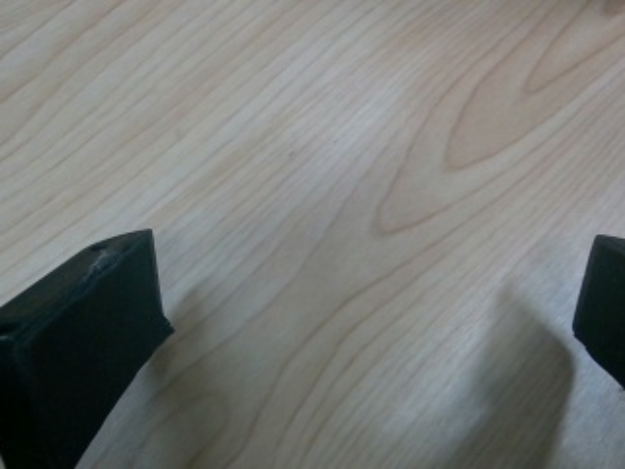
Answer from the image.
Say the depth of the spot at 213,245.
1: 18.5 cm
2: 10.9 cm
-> 2: 10.9 cm
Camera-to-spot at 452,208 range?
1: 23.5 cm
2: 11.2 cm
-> 2: 11.2 cm
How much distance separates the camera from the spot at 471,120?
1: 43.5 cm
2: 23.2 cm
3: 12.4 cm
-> 3: 12.4 cm
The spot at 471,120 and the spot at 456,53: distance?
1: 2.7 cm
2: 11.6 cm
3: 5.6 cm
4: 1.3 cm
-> 1: 2.7 cm
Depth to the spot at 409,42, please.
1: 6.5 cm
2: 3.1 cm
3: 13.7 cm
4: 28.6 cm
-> 3: 13.7 cm
